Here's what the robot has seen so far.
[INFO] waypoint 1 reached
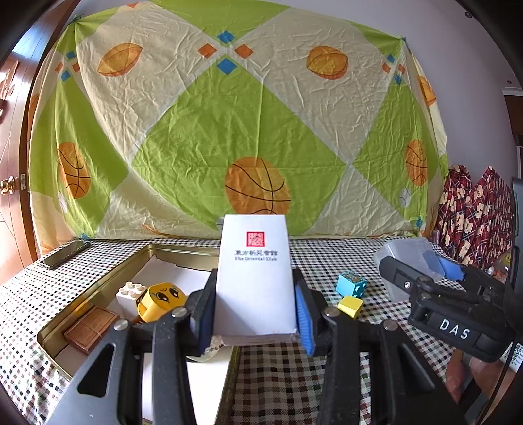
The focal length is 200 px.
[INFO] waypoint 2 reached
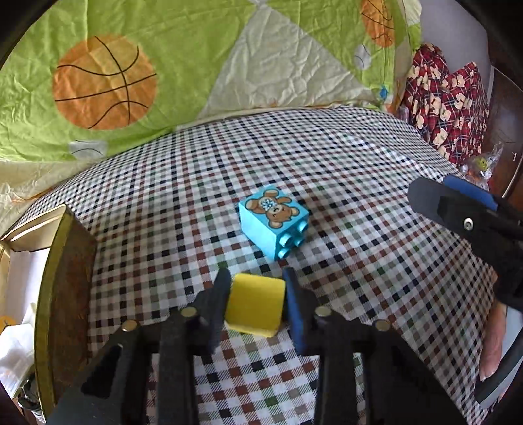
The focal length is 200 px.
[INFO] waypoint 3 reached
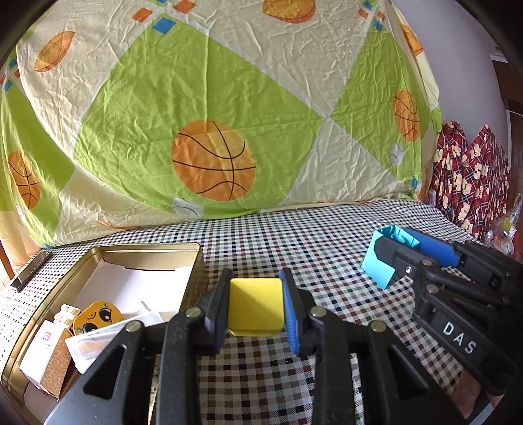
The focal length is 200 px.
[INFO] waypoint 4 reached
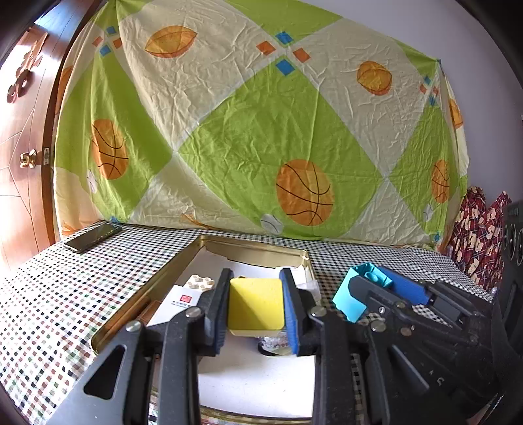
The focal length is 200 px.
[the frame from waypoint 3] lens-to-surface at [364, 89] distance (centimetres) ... 34.7
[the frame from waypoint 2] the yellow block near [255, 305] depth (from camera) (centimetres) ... 9.7
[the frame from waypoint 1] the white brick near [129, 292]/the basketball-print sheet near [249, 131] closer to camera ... white brick
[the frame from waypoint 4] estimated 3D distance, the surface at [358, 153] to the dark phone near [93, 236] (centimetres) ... 67.9
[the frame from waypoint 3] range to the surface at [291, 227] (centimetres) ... 38.1
